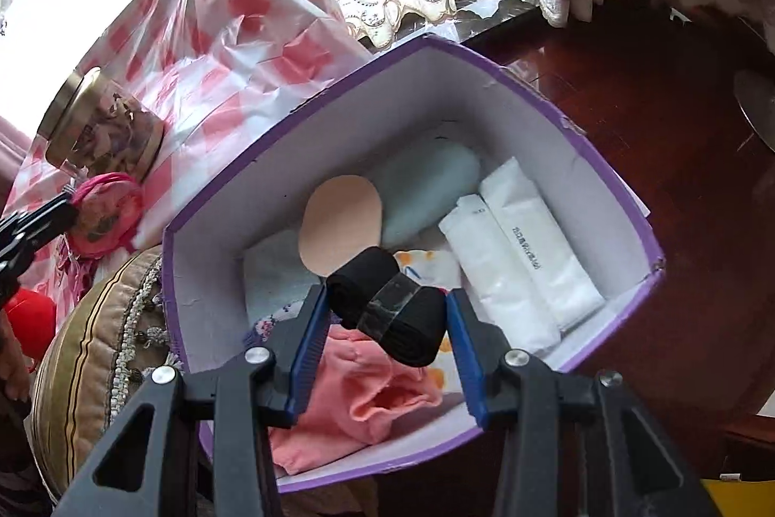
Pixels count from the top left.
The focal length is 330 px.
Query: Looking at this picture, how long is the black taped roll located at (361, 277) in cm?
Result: Around 3.1 centimetres.
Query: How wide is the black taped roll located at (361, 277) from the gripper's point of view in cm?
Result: Around 1.6 centimetres.
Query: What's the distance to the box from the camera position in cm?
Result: Around 25.3 centimetres.
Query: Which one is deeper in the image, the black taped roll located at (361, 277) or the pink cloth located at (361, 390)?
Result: The pink cloth.
